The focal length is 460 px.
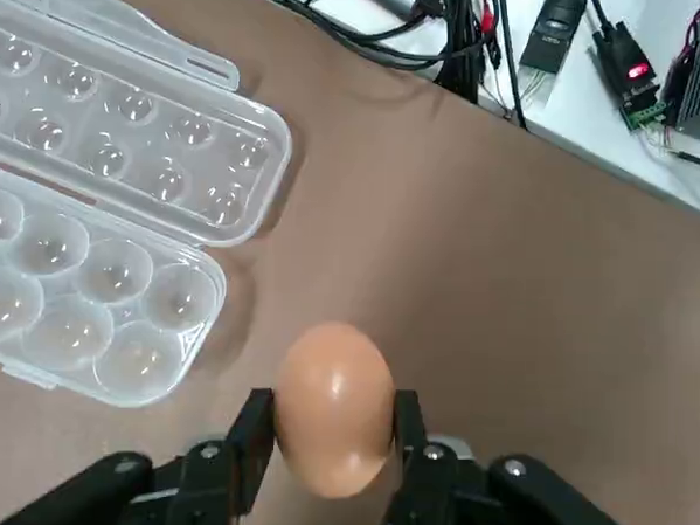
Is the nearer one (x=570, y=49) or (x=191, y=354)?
(x=191, y=354)

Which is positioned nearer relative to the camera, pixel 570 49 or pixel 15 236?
pixel 15 236

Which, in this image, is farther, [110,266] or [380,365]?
[110,266]

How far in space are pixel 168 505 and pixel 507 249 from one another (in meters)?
0.318

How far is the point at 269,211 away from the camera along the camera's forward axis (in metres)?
0.347

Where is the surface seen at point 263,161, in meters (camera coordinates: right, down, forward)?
(-0.066, -0.076, 0.347)

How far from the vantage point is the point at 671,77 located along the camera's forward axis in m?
0.379

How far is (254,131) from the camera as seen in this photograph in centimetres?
34.9

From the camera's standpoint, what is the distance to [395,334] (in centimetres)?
34.4

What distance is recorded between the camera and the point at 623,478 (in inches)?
13.51

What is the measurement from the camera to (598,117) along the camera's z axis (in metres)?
0.378

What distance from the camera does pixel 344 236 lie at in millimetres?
349

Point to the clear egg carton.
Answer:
[101,200]

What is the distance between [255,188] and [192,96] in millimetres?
86

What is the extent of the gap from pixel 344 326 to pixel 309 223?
19.4 centimetres

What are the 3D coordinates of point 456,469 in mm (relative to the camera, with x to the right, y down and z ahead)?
(24, 46, 100)

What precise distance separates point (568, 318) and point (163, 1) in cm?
40.5

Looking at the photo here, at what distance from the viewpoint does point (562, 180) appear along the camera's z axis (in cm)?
36.3
